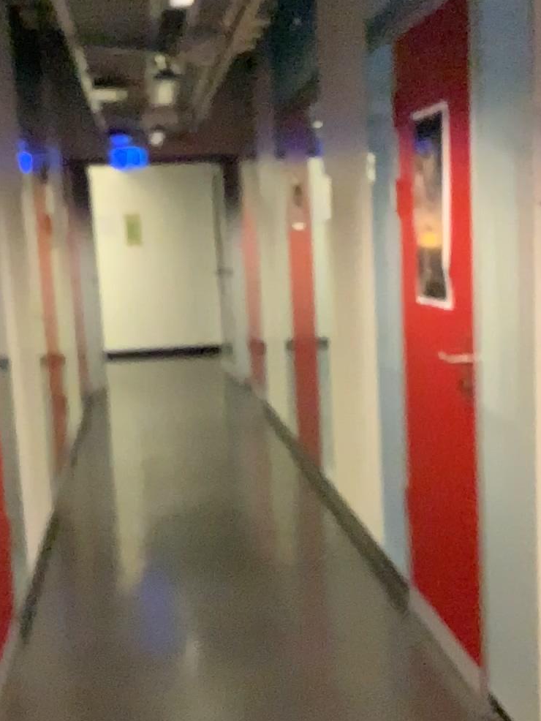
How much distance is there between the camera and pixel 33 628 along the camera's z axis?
440 cm

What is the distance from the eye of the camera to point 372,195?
485cm

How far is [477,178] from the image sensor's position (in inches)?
136

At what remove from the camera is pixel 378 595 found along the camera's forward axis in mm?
4774

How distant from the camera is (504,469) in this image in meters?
3.33

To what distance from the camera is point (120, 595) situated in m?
4.80

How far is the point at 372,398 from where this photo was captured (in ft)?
15.9

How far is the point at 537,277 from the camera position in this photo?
2859 millimetres

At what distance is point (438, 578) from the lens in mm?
3995
